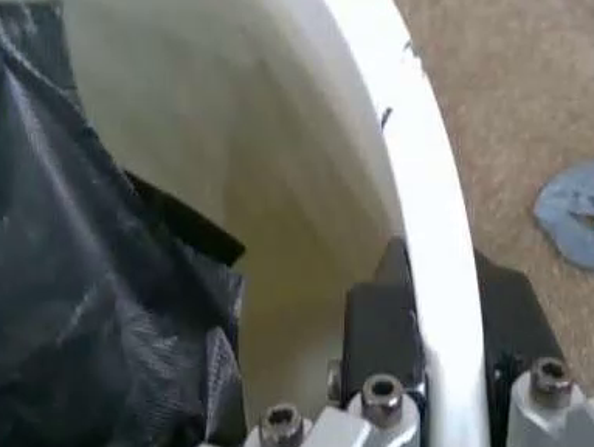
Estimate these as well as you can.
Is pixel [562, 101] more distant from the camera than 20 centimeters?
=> yes
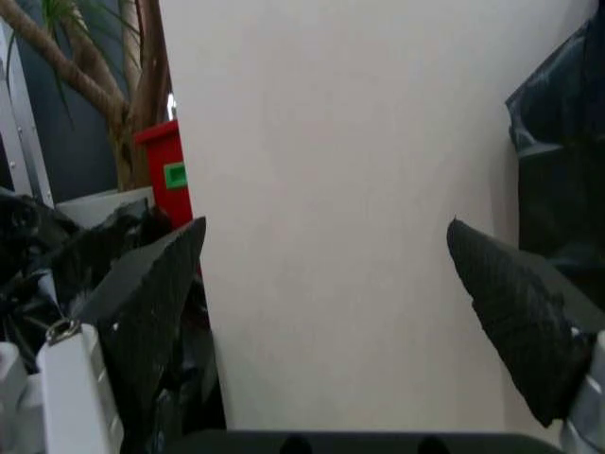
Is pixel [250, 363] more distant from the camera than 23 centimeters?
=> yes
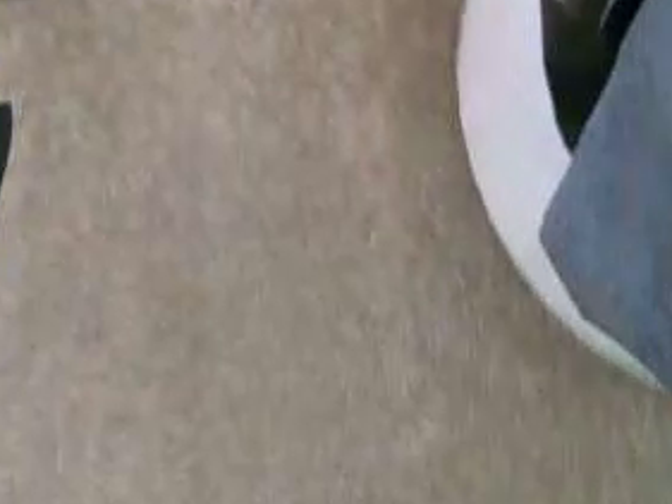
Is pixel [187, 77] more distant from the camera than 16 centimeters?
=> yes
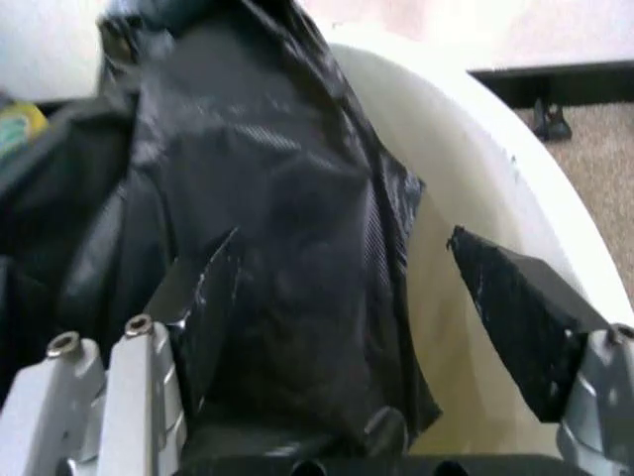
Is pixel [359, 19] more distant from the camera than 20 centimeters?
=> yes
